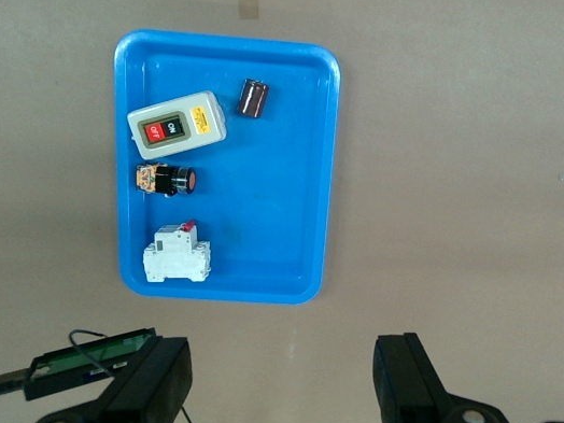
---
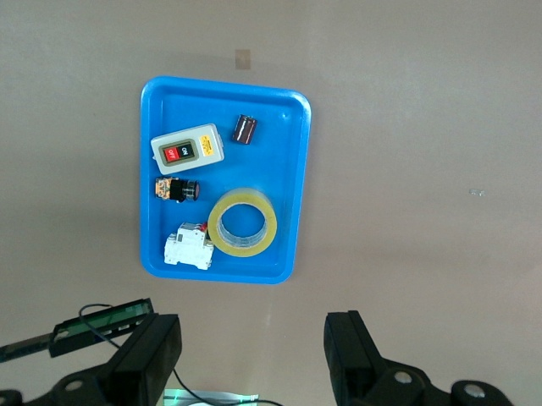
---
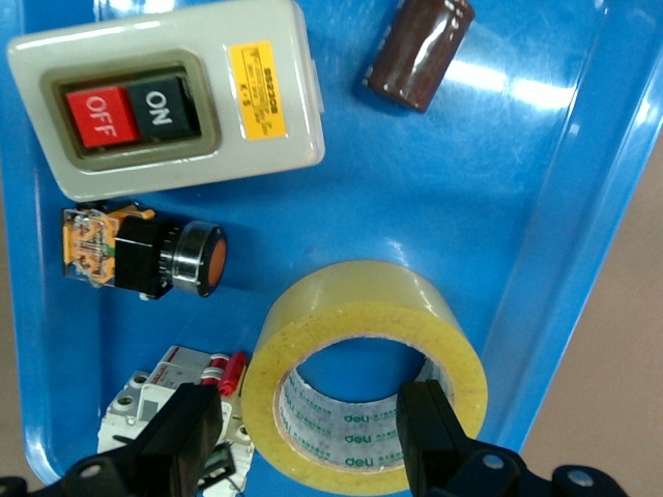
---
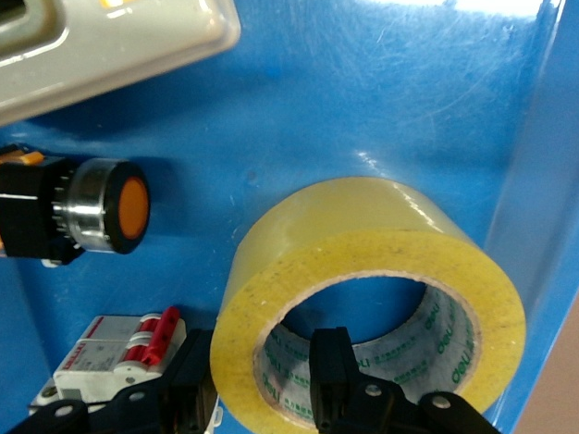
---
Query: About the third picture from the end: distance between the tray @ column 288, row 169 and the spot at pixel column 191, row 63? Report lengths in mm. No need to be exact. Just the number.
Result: 230
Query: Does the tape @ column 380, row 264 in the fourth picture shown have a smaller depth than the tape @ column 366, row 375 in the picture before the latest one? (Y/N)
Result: Y.
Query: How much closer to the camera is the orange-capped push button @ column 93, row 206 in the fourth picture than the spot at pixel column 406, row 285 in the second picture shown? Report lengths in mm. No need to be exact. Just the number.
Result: 523
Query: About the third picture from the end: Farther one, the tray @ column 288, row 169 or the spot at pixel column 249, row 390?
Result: spot at pixel column 249, row 390
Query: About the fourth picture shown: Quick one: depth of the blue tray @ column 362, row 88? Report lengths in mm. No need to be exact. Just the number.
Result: 135
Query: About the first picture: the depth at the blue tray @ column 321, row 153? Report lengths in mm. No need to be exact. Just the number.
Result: 517
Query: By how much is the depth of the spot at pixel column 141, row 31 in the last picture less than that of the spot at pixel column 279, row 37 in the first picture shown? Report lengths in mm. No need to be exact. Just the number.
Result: 423
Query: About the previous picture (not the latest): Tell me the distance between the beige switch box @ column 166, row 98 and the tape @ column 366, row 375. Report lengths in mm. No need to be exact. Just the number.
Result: 178
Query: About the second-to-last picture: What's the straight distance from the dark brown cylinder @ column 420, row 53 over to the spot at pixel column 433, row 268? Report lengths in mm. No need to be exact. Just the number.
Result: 105
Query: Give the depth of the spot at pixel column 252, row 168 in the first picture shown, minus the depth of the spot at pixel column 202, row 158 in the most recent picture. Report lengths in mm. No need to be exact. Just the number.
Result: 403
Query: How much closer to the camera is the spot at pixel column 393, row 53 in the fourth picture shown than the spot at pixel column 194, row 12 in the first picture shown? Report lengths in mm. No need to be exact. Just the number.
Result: 369
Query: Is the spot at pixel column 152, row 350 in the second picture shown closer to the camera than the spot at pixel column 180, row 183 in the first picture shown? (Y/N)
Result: Y.
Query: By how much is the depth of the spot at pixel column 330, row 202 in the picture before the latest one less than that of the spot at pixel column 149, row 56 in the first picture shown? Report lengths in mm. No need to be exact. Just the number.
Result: 310
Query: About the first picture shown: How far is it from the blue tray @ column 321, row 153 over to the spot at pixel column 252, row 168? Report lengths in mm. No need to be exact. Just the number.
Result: 94
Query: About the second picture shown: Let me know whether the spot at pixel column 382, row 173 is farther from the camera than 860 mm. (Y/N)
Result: N.
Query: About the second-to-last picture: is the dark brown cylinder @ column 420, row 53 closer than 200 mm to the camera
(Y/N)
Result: Y.
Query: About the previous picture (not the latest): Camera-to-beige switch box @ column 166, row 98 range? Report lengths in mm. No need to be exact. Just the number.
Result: 132
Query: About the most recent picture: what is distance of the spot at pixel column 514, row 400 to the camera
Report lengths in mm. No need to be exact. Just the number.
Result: 164
